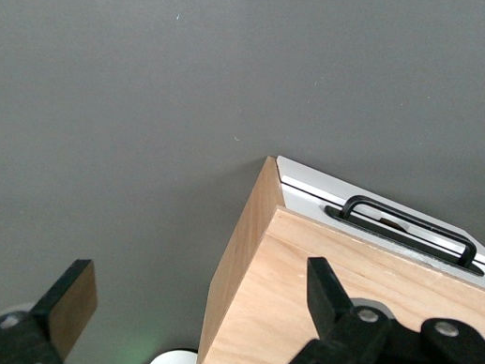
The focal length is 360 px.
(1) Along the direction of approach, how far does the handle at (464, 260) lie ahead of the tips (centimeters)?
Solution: ~25.7 cm.
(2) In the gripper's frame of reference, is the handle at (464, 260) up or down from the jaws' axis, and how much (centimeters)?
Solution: 9.8 cm down.
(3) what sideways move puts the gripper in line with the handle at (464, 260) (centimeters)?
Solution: 29.4 cm right.
